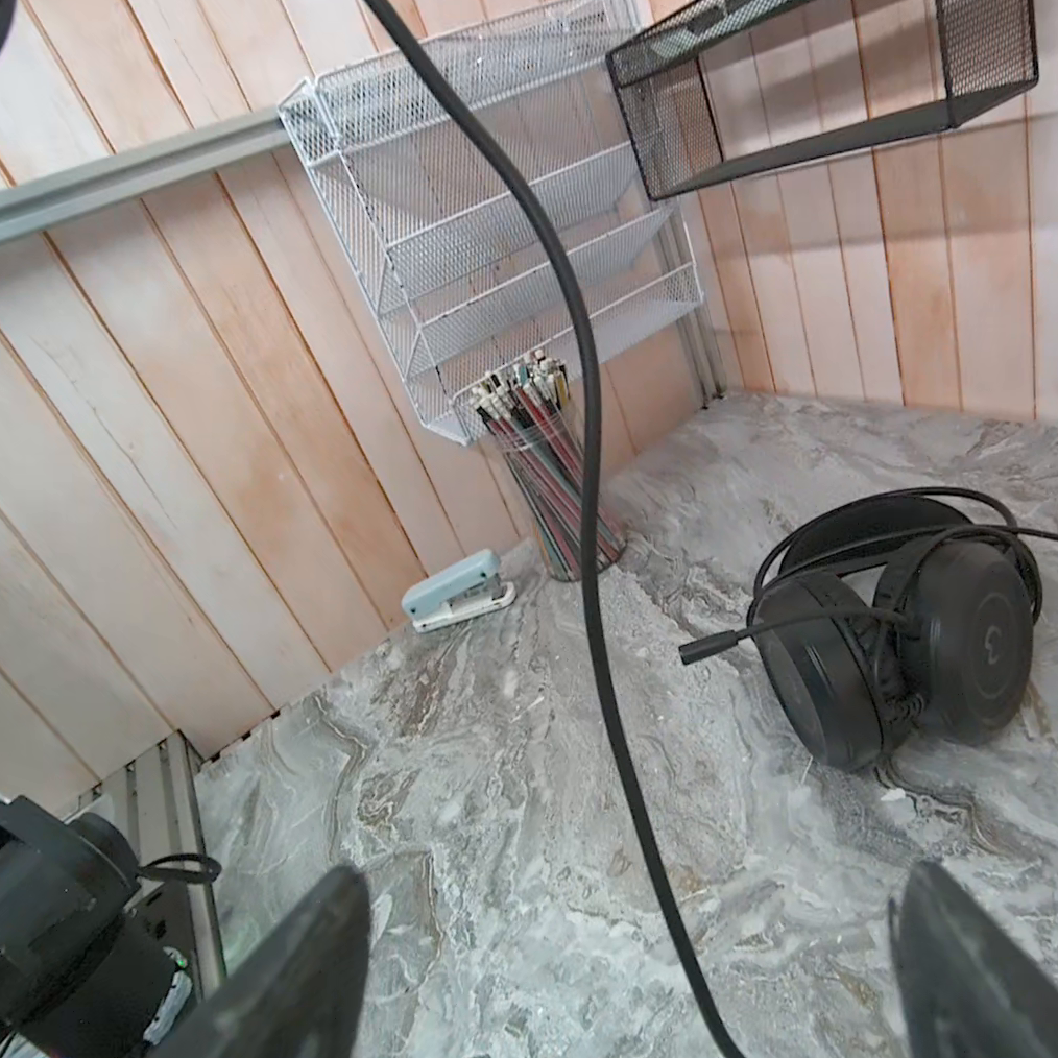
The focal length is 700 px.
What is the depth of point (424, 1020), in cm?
36.2
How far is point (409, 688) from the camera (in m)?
0.61
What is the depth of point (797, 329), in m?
0.84
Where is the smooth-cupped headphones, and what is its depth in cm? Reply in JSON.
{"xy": [917, 659], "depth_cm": 34.6}
